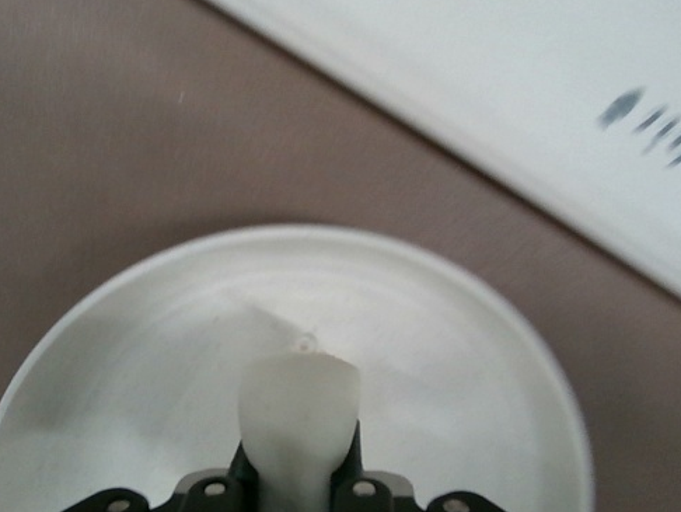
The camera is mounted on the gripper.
(1) Estimate the camera's range to the plate at (94,385).
Solution: Roughly 17 centimetres.
(2) Estimate the real-world distance between pixel (435,20) and the plate at (94,385).
Solution: Straight line: 16 centimetres.
(3) How far is pixel (126,98) from where the picture was taken?
Solution: Looks like 17 centimetres.
(4) From where this photo was taken, how far away is pixel (635,340)?
Solution: 20 centimetres.
(5) Which is the more faraway one, pixel (72,316) or pixel (425,220)?
Solution: I'd go with pixel (425,220).
(6) From where this photo was taken, how far away is pixel (435,20)?
Solution: Around 17 centimetres.
(7) What's the distance from my viewpoint to pixel (428,122)?
Solution: 18 centimetres or so.
(8) Not the pixel distance, the real one: how far is pixel (428,122) from pixel (635,340)?
Solution: Approximately 11 centimetres.
